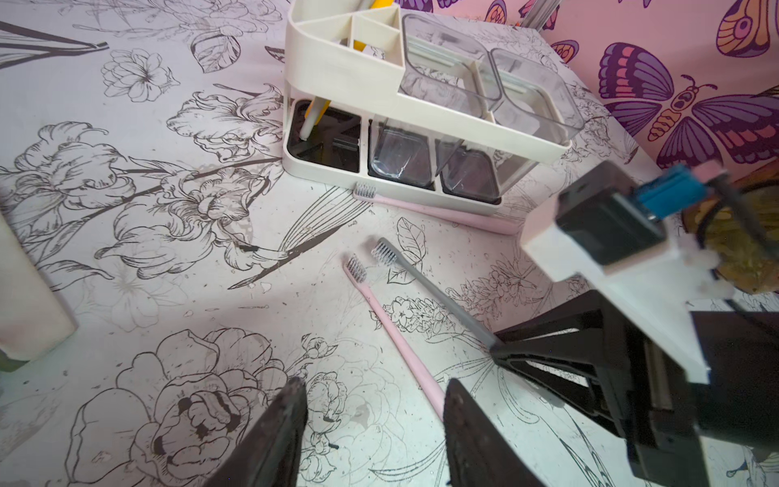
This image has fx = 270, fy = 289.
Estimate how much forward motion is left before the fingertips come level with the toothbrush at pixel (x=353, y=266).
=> Approx. 11.4 cm.
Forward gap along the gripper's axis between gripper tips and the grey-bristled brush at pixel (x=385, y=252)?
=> Approx. 14.2 cm.
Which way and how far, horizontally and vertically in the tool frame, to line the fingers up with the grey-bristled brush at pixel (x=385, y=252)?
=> Right by 0.7 cm and down by 2.7 cm.
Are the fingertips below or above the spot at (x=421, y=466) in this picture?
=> Above.
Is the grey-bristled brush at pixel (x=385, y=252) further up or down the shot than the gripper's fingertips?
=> Up.
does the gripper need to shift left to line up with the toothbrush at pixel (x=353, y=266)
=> Yes.
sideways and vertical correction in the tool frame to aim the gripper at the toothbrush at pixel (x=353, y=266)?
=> Left by 1.8 cm and down by 2.3 cm.
